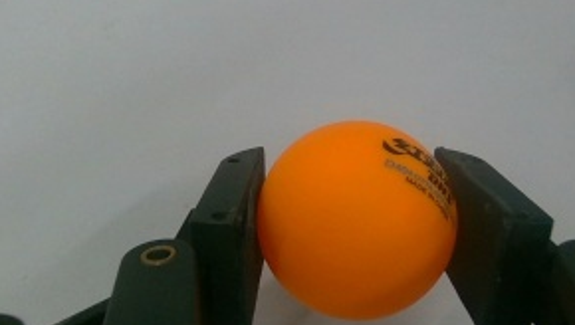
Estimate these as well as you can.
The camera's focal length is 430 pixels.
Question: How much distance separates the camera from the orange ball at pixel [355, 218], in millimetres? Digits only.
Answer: 67

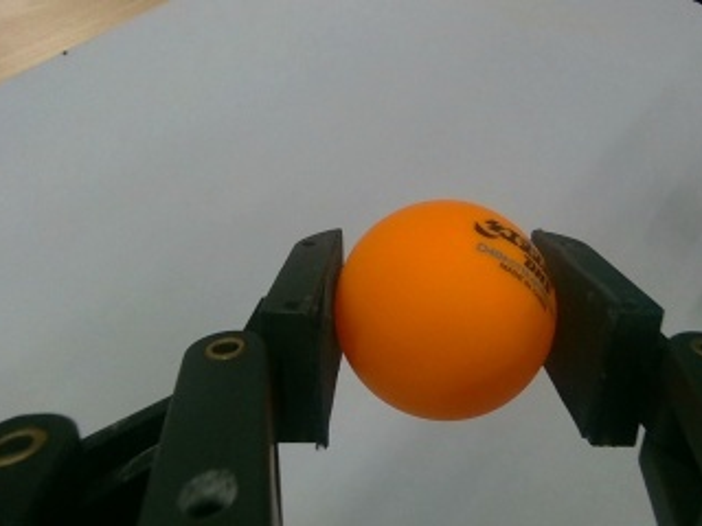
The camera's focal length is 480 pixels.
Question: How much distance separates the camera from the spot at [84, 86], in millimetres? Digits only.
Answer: 283

